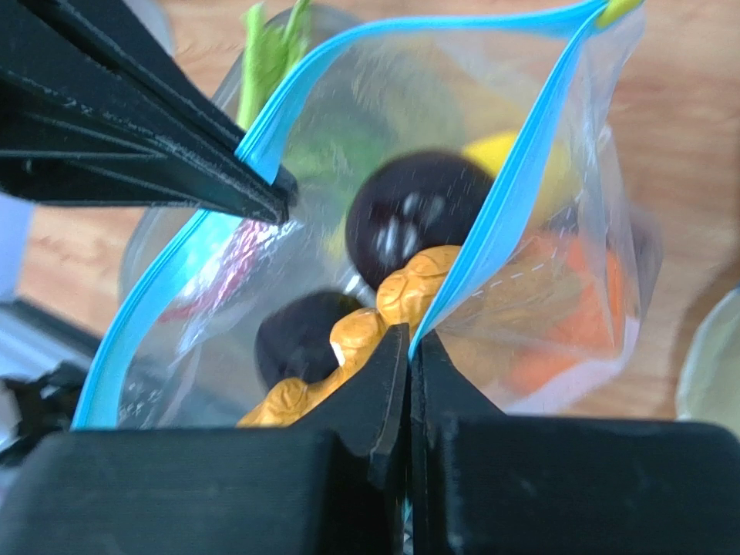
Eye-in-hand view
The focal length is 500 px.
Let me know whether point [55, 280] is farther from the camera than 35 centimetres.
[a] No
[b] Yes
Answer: [b]
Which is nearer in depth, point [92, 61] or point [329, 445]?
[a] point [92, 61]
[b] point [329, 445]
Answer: [b]
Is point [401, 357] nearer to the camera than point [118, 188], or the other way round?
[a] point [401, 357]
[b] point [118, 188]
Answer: [a]
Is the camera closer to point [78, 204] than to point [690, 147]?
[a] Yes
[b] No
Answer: [a]
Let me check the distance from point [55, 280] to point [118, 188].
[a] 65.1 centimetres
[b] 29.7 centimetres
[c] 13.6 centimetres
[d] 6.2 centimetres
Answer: [a]
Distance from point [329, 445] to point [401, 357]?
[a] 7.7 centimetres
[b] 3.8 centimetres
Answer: [a]
